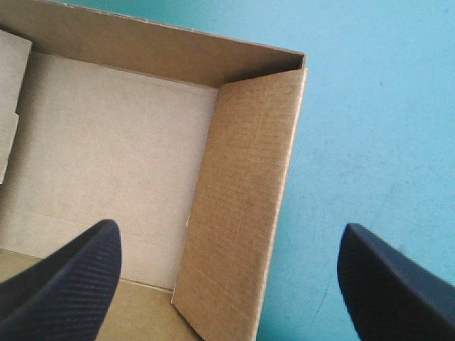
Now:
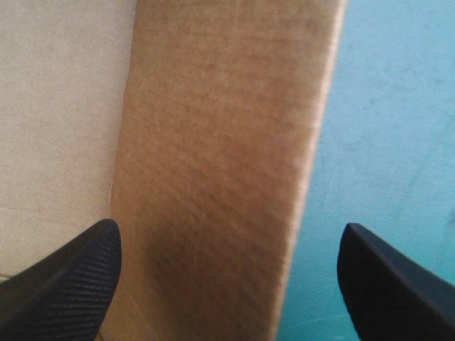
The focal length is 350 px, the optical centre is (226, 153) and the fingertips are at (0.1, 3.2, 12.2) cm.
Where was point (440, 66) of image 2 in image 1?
[382, 154]
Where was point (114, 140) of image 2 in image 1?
[188, 193]
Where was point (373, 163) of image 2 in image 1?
[344, 213]
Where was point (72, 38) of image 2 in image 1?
[171, 136]
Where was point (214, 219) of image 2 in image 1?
[247, 211]
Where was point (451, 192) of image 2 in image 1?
[397, 233]
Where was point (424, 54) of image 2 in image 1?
[372, 146]
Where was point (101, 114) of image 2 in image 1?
[182, 177]
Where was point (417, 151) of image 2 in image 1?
[373, 206]
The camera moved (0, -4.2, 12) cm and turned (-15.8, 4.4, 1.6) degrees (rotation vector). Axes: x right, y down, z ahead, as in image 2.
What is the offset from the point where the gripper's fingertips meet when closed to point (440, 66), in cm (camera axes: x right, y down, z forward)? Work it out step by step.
In image 1: (382, 154)
Lens distortion: small
Without the rotation = (382, 154) rotated by (15.8, -4.4, -1.6) degrees = (355, 52)
Disparity in x = 355 - 440 = -85 px
Pixels from centre = 355 - 226 = 129 px
Depth = (focal length * move right - pixels from centre * move ahead) / disparity = (350 * 0 - 129 * 12) / (-85) = (0 - 1548) / (-85) = -1548 / (-85) = 18.2 cm
Right of the camera = (x - centre x) * depth / focal length = (440 - 226) * 18.2 / 350 = 11.1 cm
Down from the camera = (y - centre y) * depth / focal length = (66 - 153) * 18.2 / 350 = -4.5 cm
Offset = (right, down, depth) - fingertips = (11.1, -4.5, 18.2) - (0.1, 3.2, 12.2) = (11.0, -7.7, 6.0) cm
Would the fingertips close on that exact spot? no
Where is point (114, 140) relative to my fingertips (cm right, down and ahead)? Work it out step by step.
In image 1: (188, 193)
Lens distortion: small
Without the rotation = (188, 193) rotated by (15.8, -4.4, -1.6) degrees = (160, 97)
Disparity in x = 160 - 114 = 46 px
Pixels from centre = 160 - 226 = -66 px
Depth = (focal length * move right - pixels from centre * move ahead) / disparity = (350 * 0 - (-66) * 12) / 46 = (0 - (-792)) / 46 = 792 / 46 = 17.2 cm
Right of the camera = (x - centre x) * depth / focal length = (114 - 226) * 17.2 / 350 = -5.5 cm
Down from the camera = (y - centre y) * depth / focal length = (140 - 153) * 17.2 / 350 = -0.6 cm
Offset = (right, down, depth) - fingertips = (-5.5, -0.6, 17.2) - (0.1, 3.2, 12.2) = (-5.6, -3.8, 5.0) cm
Would the fingertips close on that exact spot? no
